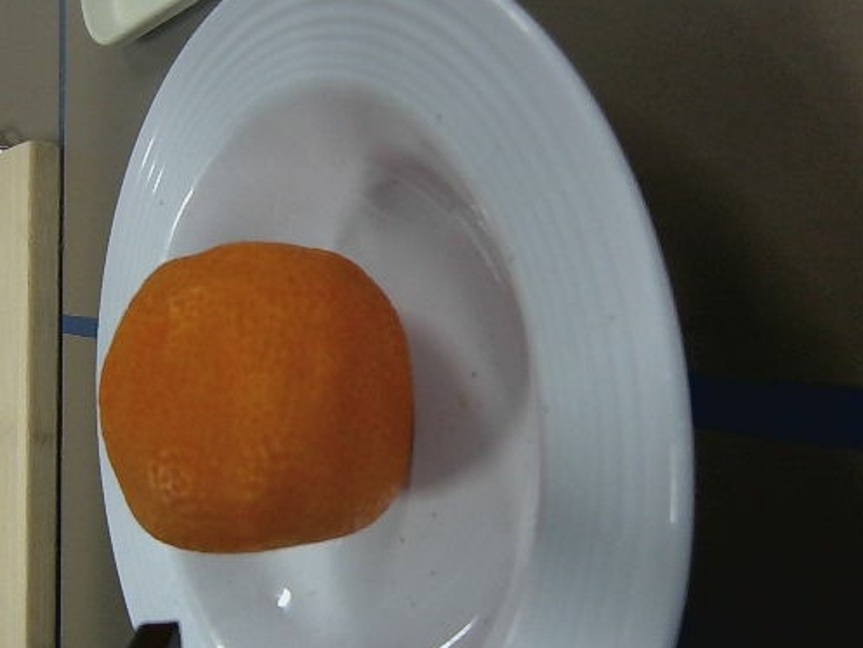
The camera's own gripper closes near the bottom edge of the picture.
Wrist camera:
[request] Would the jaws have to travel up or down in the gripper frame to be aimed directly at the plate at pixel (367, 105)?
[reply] up
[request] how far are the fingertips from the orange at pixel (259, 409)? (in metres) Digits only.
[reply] 0.057
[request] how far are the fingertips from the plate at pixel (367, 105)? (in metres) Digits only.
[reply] 0.115
